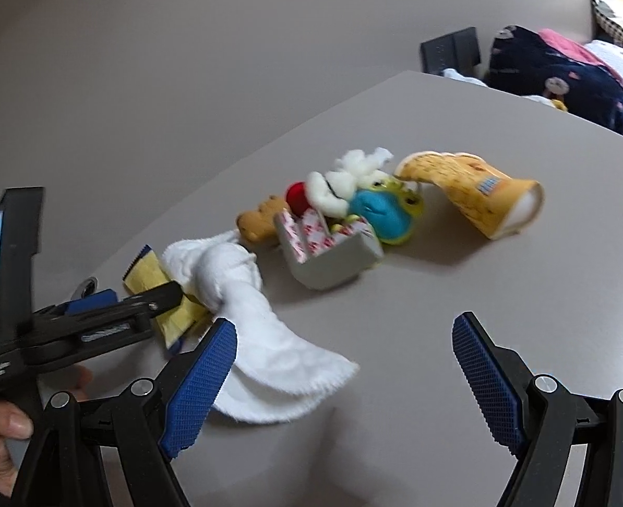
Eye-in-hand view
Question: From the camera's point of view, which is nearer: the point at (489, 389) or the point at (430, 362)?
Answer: The point at (489, 389)

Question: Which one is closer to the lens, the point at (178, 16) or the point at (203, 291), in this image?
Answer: The point at (203, 291)

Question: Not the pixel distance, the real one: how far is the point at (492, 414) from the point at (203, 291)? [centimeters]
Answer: 17.6 centimeters

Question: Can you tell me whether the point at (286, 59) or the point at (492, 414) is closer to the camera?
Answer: The point at (492, 414)

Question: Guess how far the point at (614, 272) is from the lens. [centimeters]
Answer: 14.5 centimeters

